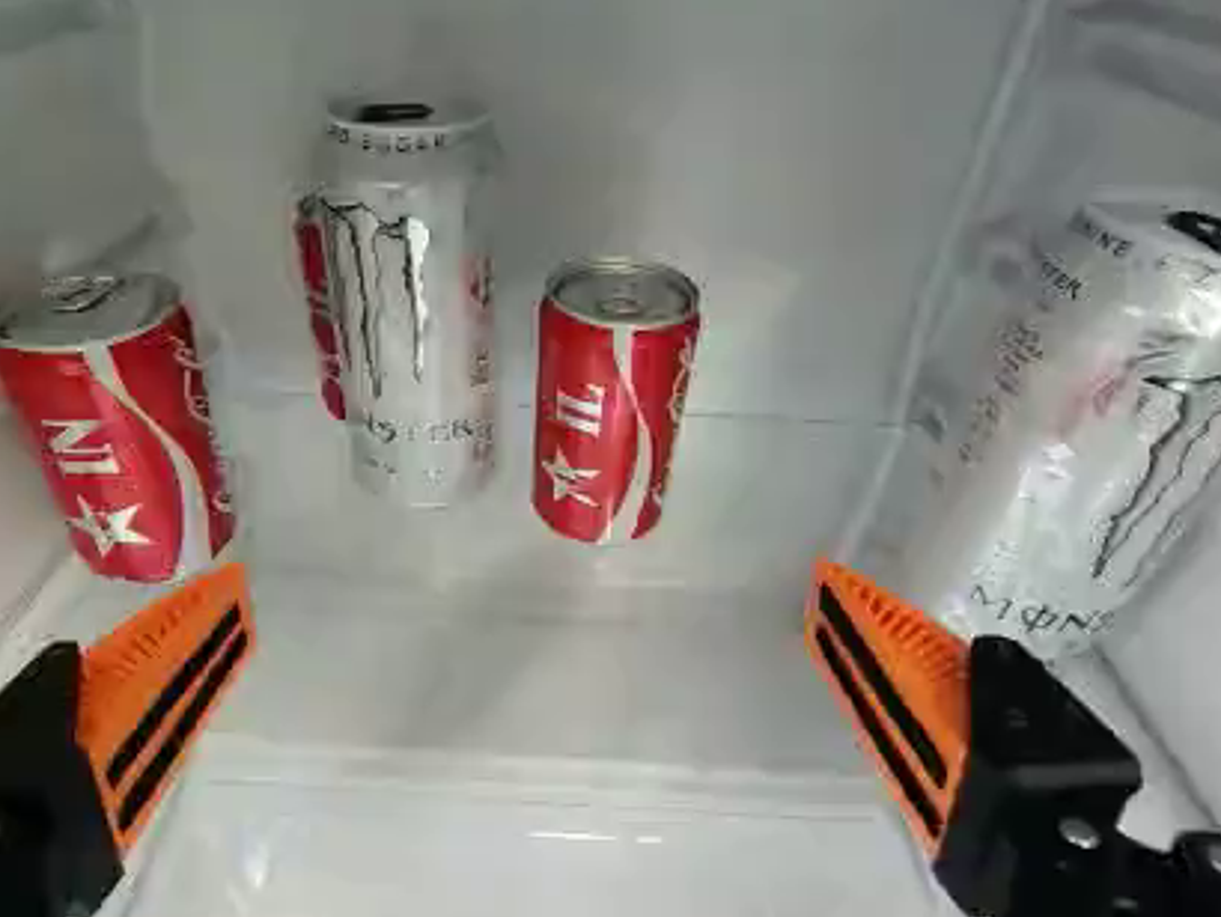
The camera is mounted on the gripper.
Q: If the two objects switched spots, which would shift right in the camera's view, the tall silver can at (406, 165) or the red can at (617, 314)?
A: The tall silver can
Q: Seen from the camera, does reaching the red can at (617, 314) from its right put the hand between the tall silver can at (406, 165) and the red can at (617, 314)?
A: No
